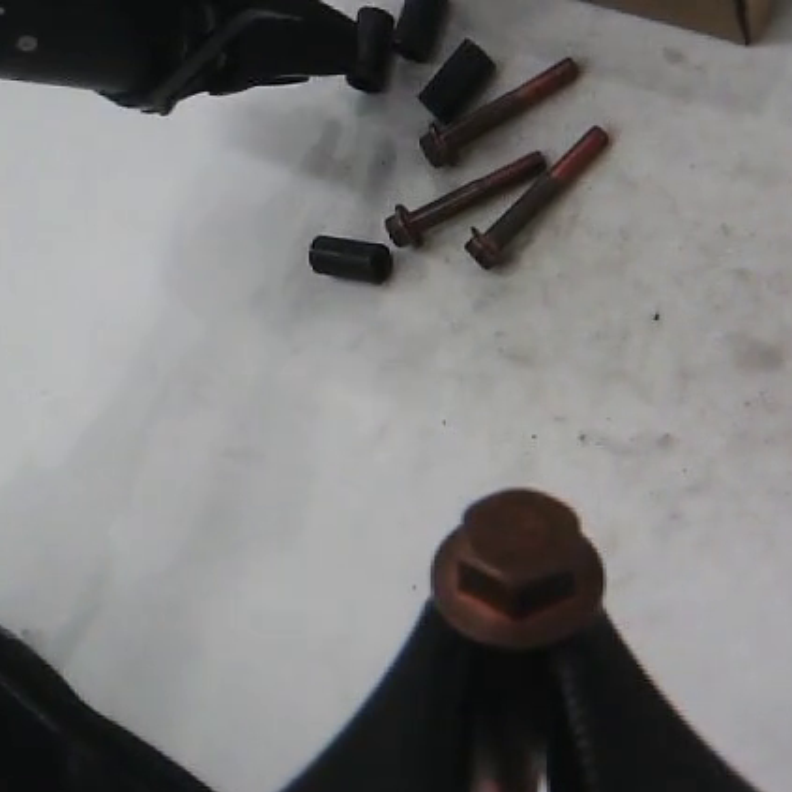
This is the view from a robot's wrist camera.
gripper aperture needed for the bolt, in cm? Best guess: 1.9 cm.
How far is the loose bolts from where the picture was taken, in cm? About 39.1 cm.
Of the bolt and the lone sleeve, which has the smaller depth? It's the bolt.
